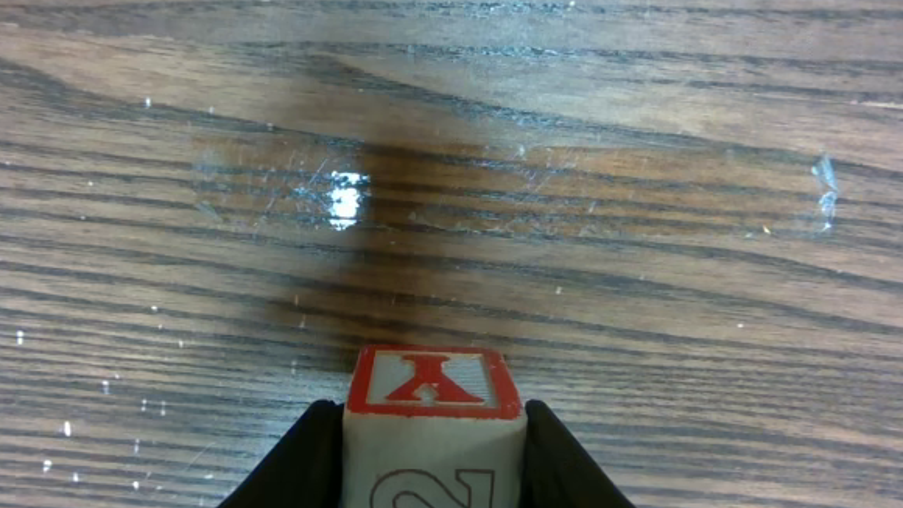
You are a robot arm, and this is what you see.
**Should the gripper move down or up in the image to line up with the red-framed block located at [432, 382]?
A. up B. down**
A. up

**Gripper fingertips to the tower located at [430, 493], straight line: at most 0.3 inches?
A. Yes B. No**
B. No

